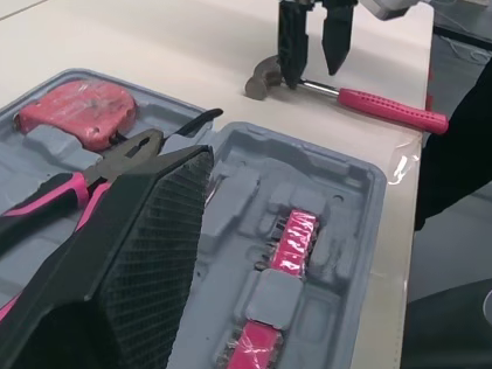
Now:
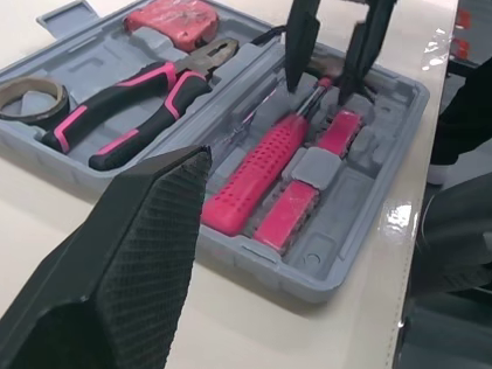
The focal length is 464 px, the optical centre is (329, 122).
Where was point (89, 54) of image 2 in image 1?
out of view
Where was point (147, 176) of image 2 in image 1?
on the gripper
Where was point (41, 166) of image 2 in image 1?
out of view
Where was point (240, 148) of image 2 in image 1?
hidden
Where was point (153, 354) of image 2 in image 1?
on the gripper
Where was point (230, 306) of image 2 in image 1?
out of view
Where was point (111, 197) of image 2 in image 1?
on the gripper
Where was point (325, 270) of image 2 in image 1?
out of view
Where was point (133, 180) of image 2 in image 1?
on the gripper
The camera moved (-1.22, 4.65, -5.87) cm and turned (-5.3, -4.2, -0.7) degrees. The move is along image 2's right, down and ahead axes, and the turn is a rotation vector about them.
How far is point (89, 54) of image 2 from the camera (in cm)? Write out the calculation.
In image 1: out of view, so can't triangulate
Depth ~ 32.6 cm
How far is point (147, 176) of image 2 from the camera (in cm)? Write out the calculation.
In image 1: it moves with the camera, so can't triangulate
Depth ~ 7.5 cm
